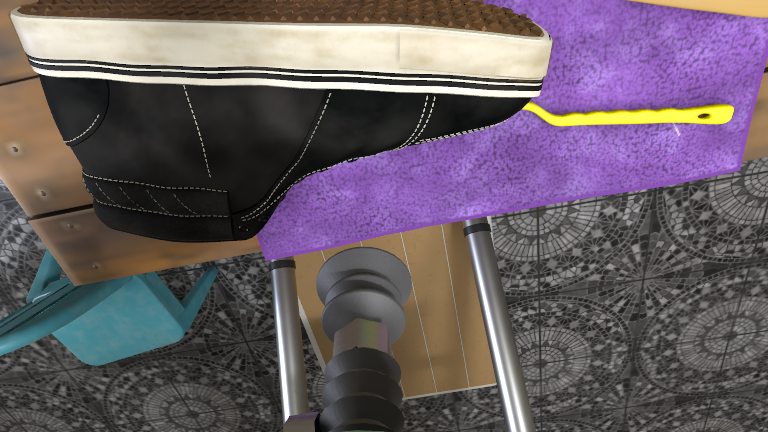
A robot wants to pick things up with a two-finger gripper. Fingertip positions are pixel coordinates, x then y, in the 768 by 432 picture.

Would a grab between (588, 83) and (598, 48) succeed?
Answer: No

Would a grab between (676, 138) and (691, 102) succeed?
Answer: No

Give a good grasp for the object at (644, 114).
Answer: [[617, 133], [630, 91]]

